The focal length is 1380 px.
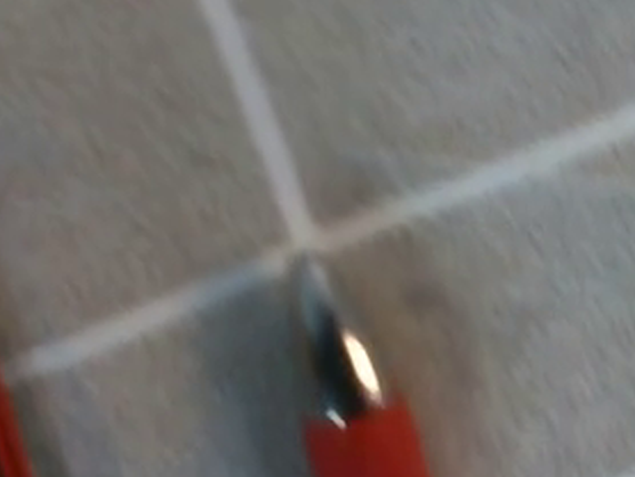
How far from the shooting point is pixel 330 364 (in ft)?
0.461

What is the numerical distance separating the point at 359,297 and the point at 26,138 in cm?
3.8

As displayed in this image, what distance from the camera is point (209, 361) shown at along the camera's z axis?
14.5 centimetres

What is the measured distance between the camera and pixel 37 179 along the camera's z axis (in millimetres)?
139

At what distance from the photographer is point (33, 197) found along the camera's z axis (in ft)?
0.457

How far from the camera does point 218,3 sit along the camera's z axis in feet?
0.459

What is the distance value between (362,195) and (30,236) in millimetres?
34

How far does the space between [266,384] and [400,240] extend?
21 mm

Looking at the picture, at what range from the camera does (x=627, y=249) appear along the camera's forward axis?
150 mm

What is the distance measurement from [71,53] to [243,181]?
21 millimetres

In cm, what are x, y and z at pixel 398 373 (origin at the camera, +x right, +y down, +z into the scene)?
(0.9, 1.5, 14.8)

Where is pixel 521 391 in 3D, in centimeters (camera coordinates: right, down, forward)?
(2.2, 1.7, 15.0)

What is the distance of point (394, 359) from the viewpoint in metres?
0.148

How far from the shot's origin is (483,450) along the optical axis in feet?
0.494

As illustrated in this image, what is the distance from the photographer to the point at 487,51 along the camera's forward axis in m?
0.144

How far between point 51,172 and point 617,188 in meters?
0.060

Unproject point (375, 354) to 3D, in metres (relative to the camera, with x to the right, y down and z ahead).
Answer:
(0.006, 0.012, 0.145)
